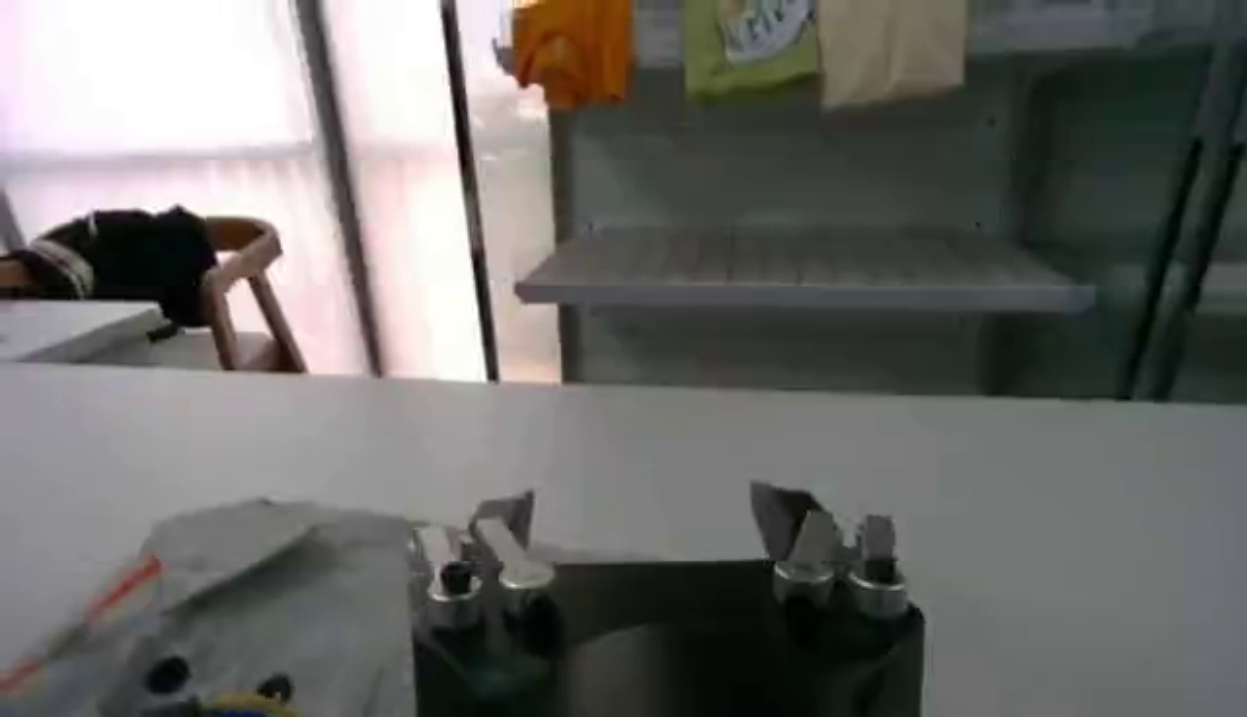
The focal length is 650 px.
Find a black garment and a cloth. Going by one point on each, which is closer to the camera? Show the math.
Black garment: at (119, 254), depth: about 160.1 cm
Cloth: at (573, 34), depth: about 93.3 cm
Comparison: 93.3 < 160.1
Closer: cloth
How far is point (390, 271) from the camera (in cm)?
184.2
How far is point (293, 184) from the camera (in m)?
1.83
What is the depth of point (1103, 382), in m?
0.95
